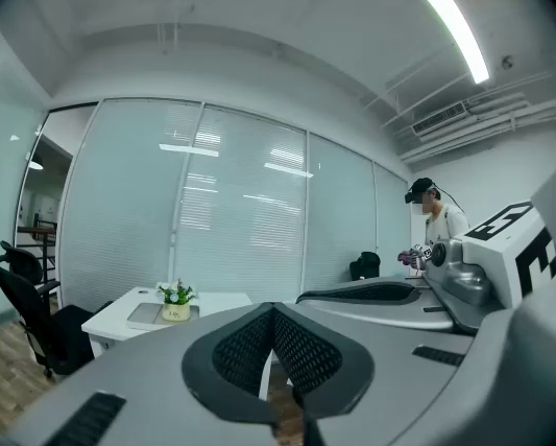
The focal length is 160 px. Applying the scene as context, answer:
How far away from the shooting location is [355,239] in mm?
1722

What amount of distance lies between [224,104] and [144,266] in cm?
159.5

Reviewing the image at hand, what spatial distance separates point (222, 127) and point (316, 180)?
1.055 metres

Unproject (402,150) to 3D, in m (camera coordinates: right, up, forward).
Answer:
(2.348, 1.357, 2.409)

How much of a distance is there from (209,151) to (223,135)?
221 millimetres

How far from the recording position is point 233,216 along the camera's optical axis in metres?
1.251

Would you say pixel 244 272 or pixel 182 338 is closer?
pixel 182 338

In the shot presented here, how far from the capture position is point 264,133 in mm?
1432

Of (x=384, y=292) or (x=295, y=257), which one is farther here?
(x=295, y=257)

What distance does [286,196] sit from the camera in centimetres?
144.2

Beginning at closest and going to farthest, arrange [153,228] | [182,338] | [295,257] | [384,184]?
[182,338]
[153,228]
[295,257]
[384,184]

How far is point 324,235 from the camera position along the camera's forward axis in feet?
5.121

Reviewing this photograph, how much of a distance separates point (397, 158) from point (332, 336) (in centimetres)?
338.5

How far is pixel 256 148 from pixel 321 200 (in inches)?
32.38

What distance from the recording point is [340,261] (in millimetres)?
1609

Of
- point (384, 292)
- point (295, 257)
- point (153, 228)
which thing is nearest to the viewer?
point (384, 292)

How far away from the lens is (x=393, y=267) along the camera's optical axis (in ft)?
6.564

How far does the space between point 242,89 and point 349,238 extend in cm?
203.3

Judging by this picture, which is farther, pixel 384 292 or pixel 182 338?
pixel 384 292

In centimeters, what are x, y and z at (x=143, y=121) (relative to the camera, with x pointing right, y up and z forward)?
(-118.9, 91.5, 99.0)

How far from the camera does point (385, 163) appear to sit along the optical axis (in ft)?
7.084

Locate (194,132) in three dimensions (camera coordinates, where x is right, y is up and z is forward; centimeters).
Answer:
(-72.6, 80.4, 117.1)

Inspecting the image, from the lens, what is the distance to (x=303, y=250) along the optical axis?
144.8 cm
